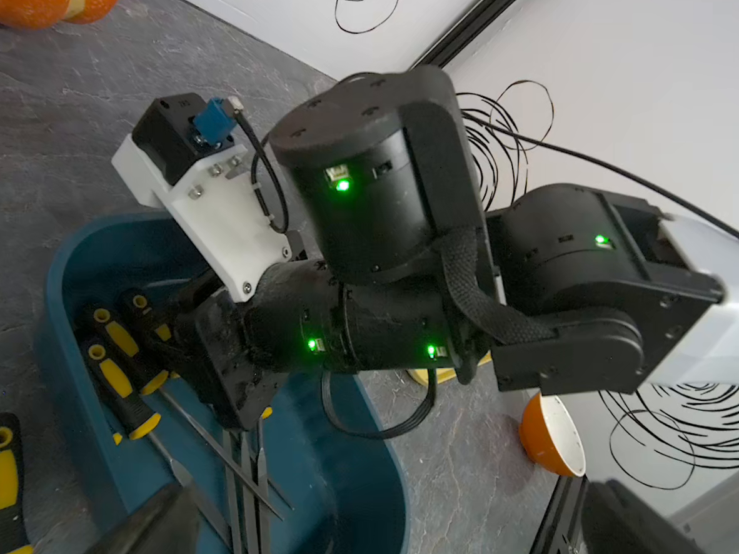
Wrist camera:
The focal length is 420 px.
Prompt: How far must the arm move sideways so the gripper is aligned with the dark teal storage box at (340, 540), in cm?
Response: left 3.4

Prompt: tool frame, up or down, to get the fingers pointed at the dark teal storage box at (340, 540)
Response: down

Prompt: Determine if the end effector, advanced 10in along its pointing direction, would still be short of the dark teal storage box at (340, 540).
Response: No

